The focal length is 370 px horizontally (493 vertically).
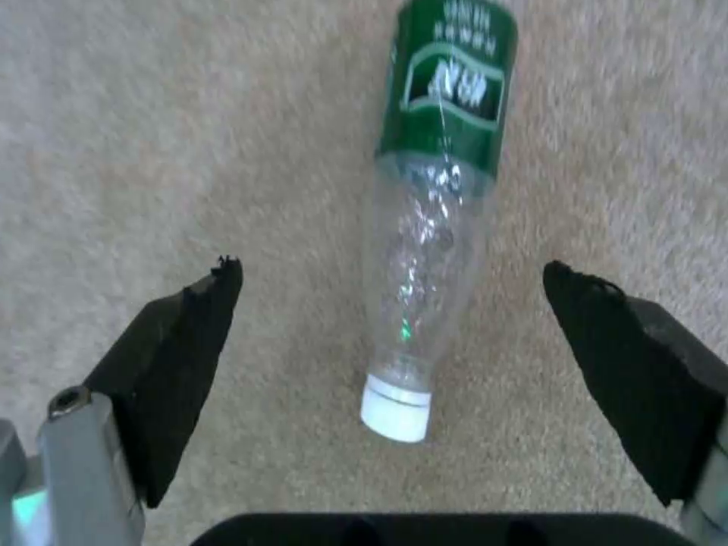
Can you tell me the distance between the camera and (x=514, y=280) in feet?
0.65

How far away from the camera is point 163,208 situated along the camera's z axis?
20.2cm

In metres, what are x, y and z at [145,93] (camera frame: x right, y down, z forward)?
(-0.124, -0.077, 0.207)

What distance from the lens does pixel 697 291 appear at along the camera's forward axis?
195mm

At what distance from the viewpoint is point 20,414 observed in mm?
197

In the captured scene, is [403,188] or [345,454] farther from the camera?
[345,454]

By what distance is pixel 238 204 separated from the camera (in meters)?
0.20

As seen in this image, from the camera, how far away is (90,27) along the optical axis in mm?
210

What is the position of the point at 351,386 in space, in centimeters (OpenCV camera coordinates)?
(-0.7, 4.4, 19.5)

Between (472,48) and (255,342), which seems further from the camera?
(255,342)

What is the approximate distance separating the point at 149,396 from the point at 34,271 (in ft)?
0.62

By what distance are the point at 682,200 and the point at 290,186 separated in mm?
212

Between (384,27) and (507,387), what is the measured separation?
0.16m

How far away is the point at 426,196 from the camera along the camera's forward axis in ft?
0.50

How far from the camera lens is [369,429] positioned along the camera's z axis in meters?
0.19

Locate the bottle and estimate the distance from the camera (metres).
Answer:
(432, 220), 0.155 metres

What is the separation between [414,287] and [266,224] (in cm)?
8.8
